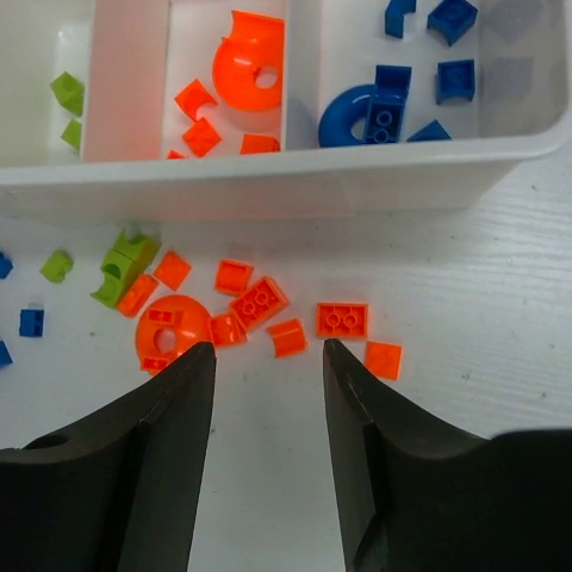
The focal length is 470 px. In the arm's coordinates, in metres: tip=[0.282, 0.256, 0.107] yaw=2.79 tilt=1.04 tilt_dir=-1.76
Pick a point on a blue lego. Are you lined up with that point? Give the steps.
Blue lego: at (455, 76)
Going straight down, the gripper lands at: (320, 353)
Gap right in the image ≈ 0.068 m
Gap up in the image ≈ 0.124 m
Image right, in the arm's axes = (cos(yaw), sin(yaw)) = (cos(2.79), sin(2.79)) = (-0.939, 0.344)
Image up, in the arm's axes = (-sin(yaw), cos(yaw)) = (-0.344, -0.939)
Move = gap right * image right + gap up * image up = 0.068 * (-0.939, 0.344) + 0.124 * (-0.344, -0.939) = (-0.107, -0.093) m
Target = tip + move = (0.282, 0.256) + (-0.107, -0.093) = (0.175, 0.163) m
Length of the move = sqrt((-0.107)^2 + (-0.093)^2) = 0.142 m
Lined up (within 0.02 m)? 0.142 >= 0.02, so no
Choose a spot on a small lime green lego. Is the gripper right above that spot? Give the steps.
Small lime green lego: at (58, 265)
Going straight down, the gripper lands at: (320, 353)
Gap right in the image ≈ -0.147 m
Gap up in the image ≈ 0.050 m
Image right, in the arm's axes = (cos(yaw), sin(yaw)) = (cos(2.79), sin(2.79)) = (-0.939, 0.344)
Image up, in the arm's axes = (-sin(yaw), cos(yaw)) = (-0.344, -0.939)
Move = gap right * image right + gap up * image up = -0.147 * (-0.939, 0.344) + 0.050 * (-0.344, -0.939) = (0.121, -0.098) m
Target = tip + move = (0.282, 0.256) + (0.121, -0.098) = (0.403, 0.158) m
Length of the move = sqrt(0.121^2 + (-0.098)^2) = 0.156 m
Lined up (within 0.02 m)? 0.156 >= 0.02, so no
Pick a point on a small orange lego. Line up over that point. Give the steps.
Small orange lego: at (172, 271)
Going straight down, the gripper lands at: (320, 353)
Gap right in the image ≈ -0.079 m
Gap up in the image ≈ 0.044 m
Image right, in the arm's axes = (cos(yaw), sin(yaw)) = (cos(2.79), sin(2.79)) = (-0.939, 0.344)
Image up, in the arm's axes = (-sin(yaw), cos(yaw)) = (-0.344, -0.939)
Move = gap right * image right + gap up * image up = -0.079 * (-0.939, 0.344) + 0.044 * (-0.344, -0.939) = (0.059, -0.068) m
Target = tip + move = (0.282, 0.256) + (0.059, -0.068) = (0.341, 0.188) m
Length of the move = sqrt(0.059^2 + (-0.068)^2) = 0.090 m
Lined up before the move (within 0.02 m)? 0.090 >= 0.02, so no
